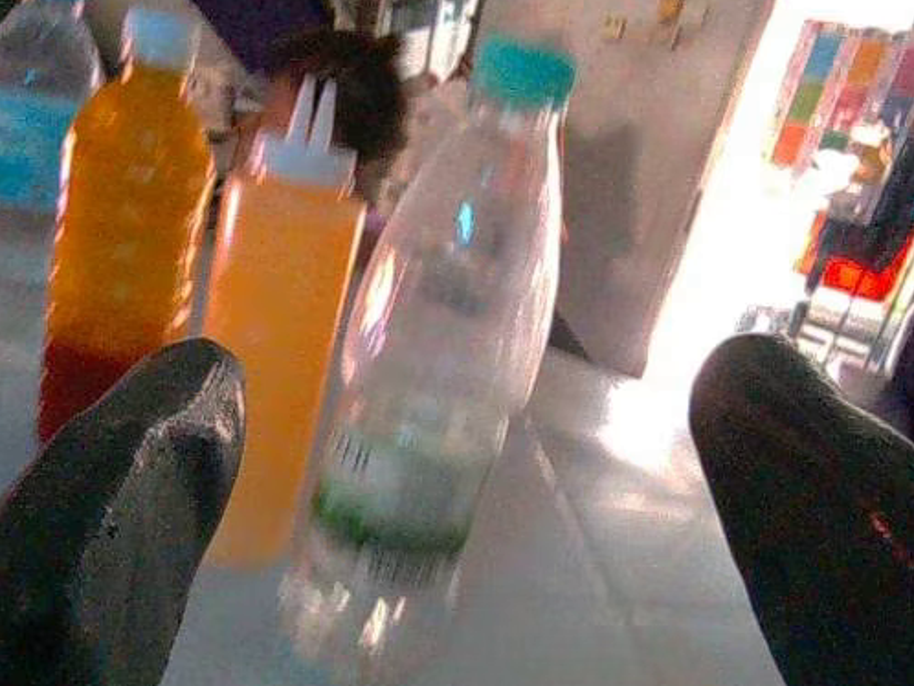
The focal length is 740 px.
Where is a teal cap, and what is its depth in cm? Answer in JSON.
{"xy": [527, 76], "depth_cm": 21.2}
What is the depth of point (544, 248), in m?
0.220
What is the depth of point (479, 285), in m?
0.214
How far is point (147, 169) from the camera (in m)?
0.286
